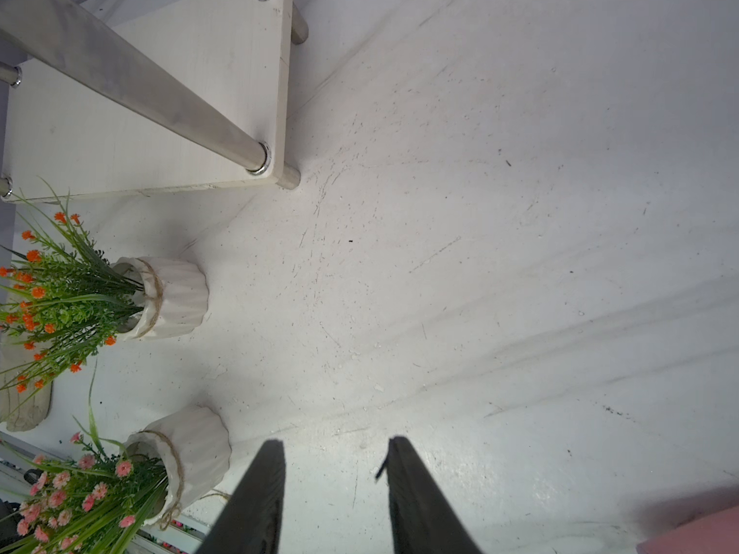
- the surface at (128, 272) → the surface at (245, 176) length: 6.9 in
- the surface at (327, 50) → the surface at (127, 394) length: 19.4 in
- sensor-to-surface at (128, 272) distance: 13.2 in
- larger camera distance the surface at (245, 176) or the surface at (334, 143): the surface at (334, 143)
- the surface at (548, 392) or the surface at (337, 460) in front: the surface at (548, 392)
